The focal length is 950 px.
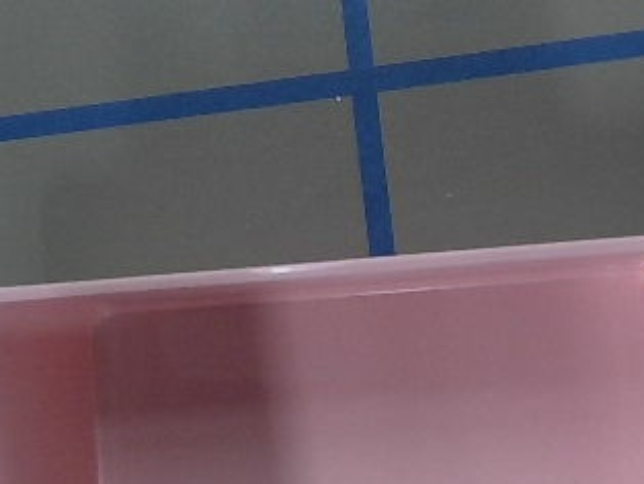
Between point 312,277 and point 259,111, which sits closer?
point 312,277

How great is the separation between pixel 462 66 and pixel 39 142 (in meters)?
0.173

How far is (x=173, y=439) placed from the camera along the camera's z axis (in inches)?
14.67

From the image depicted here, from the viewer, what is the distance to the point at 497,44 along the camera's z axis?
37.3cm

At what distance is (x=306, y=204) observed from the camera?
0.376 m

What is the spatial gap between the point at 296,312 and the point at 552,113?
0.414 feet

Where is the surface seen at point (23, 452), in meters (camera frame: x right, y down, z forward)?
(-0.098, 0.069, 0.309)

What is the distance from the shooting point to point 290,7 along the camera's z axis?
379 millimetres

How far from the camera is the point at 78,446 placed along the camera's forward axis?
0.358m

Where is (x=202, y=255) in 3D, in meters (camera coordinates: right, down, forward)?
(-0.048, 0.005, 0.377)

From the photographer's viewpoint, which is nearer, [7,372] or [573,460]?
[7,372]

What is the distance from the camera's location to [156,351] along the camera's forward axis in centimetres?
37.4

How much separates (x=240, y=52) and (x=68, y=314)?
0.124m

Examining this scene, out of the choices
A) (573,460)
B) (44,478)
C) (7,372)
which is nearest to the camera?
(7,372)

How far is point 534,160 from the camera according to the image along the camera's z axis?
1.217ft

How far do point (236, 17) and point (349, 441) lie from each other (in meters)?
0.174

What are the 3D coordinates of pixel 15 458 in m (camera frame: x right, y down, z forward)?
(-0.099, 0.070, 0.303)

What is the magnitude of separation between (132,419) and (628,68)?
0.778 feet

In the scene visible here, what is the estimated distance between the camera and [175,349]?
37.4cm

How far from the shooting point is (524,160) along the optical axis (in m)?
0.371

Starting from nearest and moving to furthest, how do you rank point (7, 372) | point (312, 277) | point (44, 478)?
1. point (312, 277)
2. point (7, 372)
3. point (44, 478)

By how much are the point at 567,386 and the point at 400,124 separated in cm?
11.9

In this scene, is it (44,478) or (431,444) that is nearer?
(44,478)
